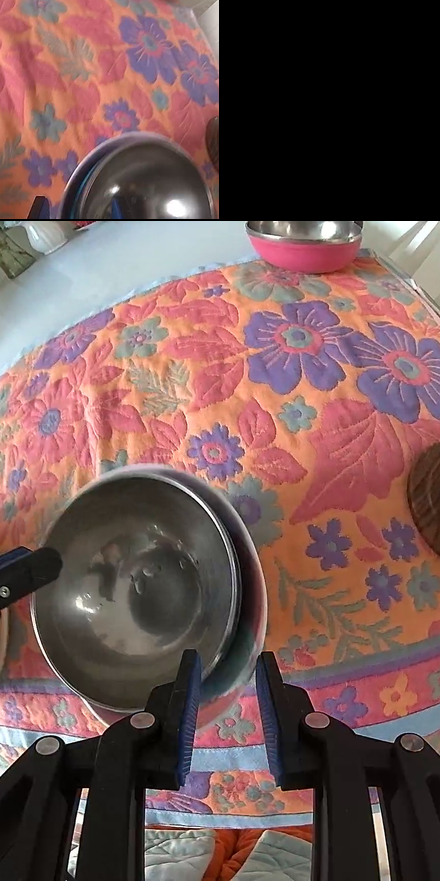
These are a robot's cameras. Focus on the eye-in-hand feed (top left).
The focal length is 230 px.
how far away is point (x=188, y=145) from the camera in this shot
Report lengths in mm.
Roughly 276 millimeters.
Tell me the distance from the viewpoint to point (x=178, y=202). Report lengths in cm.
Looks like 16.3 centimeters.
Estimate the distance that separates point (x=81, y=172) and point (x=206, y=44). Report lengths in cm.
About 37.2 centimeters apart.
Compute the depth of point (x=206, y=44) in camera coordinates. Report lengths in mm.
It's roughly 401 millimeters from the lens.
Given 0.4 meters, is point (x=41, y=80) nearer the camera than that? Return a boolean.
True
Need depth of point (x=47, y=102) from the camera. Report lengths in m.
About 0.207 meters from the camera.
